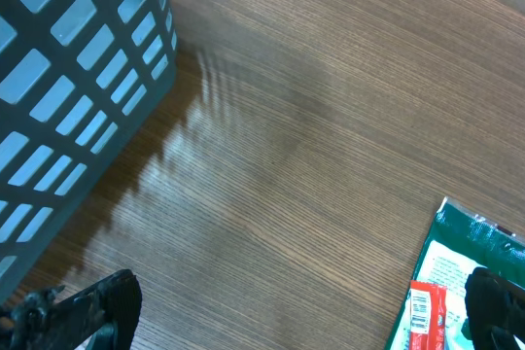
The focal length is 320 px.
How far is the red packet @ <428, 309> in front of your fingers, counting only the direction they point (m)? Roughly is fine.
0.12 meters
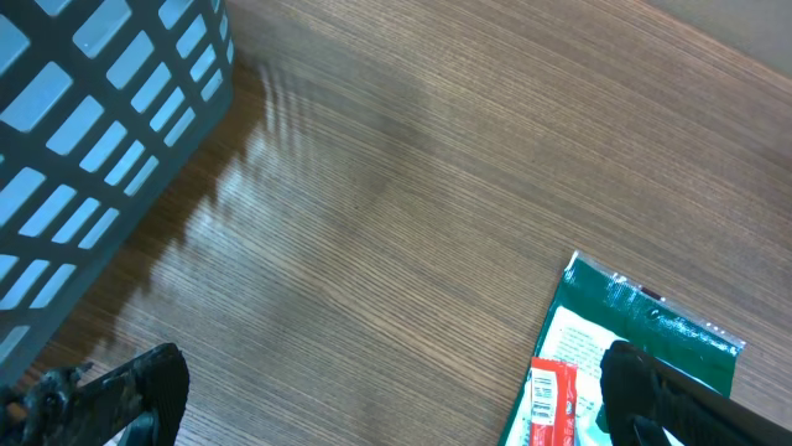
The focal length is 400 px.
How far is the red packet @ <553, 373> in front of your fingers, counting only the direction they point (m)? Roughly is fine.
0.13 meters
